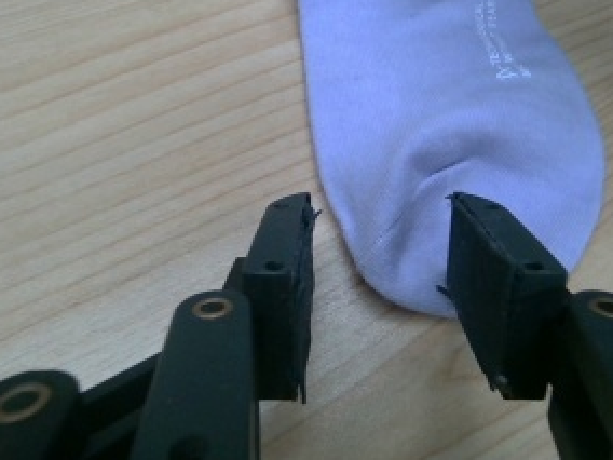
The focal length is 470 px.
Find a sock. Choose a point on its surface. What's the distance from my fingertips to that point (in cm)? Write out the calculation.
Where the fingertips would meet: at (372, 236), depth ≈ 11.4 cm
Sock: at (447, 104), depth ≈ 11.8 cm
Ahead = object depth - fingertip depth = 11.8 - 11.4 = 0.4 cm
Right of the fingertips ≈ 1.9 cm
Down from the fingertips ≈ -3.3 cm
Distance = √(ahead² + right² + down²) = √(0.4² + 1.9² + (-3.3)²) = 3.8 cm
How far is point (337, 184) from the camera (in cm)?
11.8
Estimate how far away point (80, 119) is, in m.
0.14
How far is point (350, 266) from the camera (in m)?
0.12
